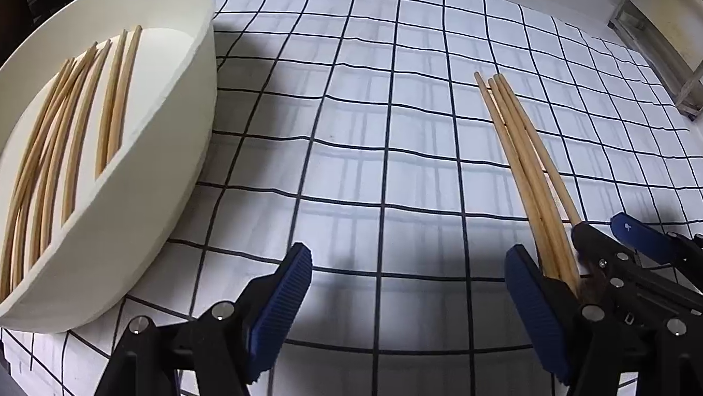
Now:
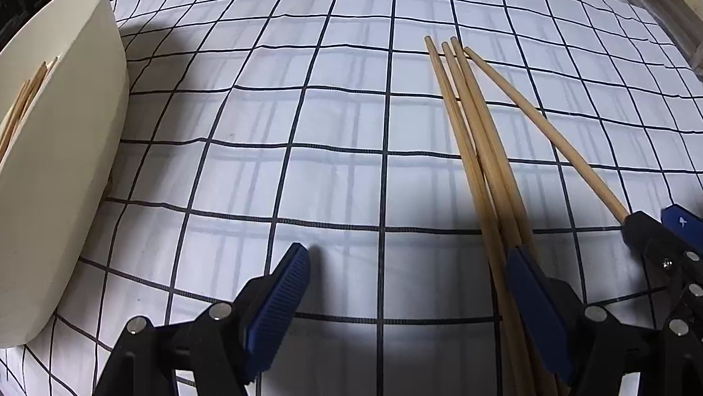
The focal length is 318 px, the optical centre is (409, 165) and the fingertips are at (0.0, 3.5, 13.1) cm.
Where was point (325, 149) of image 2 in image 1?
[415, 154]
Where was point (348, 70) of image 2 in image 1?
[421, 94]
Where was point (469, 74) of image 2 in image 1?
[512, 105]
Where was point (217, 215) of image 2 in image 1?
[328, 201]
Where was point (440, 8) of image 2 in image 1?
[481, 47]
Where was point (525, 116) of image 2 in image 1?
[549, 140]
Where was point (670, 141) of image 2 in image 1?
[654, 164]
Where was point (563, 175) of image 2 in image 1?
[578, 184]
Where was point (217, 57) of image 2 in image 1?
[300, 68]
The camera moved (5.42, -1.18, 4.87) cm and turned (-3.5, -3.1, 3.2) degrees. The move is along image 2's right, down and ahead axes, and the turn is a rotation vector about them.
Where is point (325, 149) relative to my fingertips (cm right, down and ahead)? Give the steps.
Match in image 1: (415, 154)
Lens distortion: small
Corrected for the turn = (415, 154) rotated by (3.5, 3.1, -3.2) degrees = (431, 134)
Parallax in x = 431 − 325 = 106 px
Pixels from centre = 431 − 409 = 22 px
Depth = (focal length × move right − pixels from centre × move ahead) ÷ parallax = (318 × 5.42 − 22 × 4.87) ÷ 106 = (1723.56 − 107.14) ÷ 106 = 1616.42 ÷ 106 = 15.2 cm
Right of the camera = (x − centre x) × depth ÷ focal length = (325 − 409) × 15.2 ÷ 318 = -4.0 cm
Down from the camera = (y − centre y) × depth ÷ focal length = (149 − 165) × 15.2 ÷ 318 = -0.8 cm
From the fingertips = (right, down, depth) − fingertips = (-4.0, -0.8, 15.2) − (0.0, 3.5, 13.1) = (-4.0, -4.3, 2.1) cm
Between the fingers? no
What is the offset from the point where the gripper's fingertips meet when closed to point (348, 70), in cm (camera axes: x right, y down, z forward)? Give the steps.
Match in image 1: (421, 94)
Lens distortion: small
Corrected for the turn = (421, 94) rotated by (3.5, 3.1, -3.2) degrees = (434, 72)
Parallax in x = 434 − 348 = 86 px
Pixels from centre = 434 − 409 = 25 px
Depth = (focal length × move right − pixels from centre × move ahead) ÷ parallax = (318 × 5.42 − 25 × 4.87) ÷ 86 = (1723.56 − 121.75) ÷ 86 = 1601.81 ÷ 86 = 18.6 cm
Right of the camera ≈ -3.7 cm
Down from the camera ≈ -5.8 cm
From the fingertips = (right, down, depth) − fingertips = (-3.7, -5.8, 18.6) − (0.0, 3.5, 13.1) = (-3.7, -9.3, 5.5) cm
Between the fingers? no
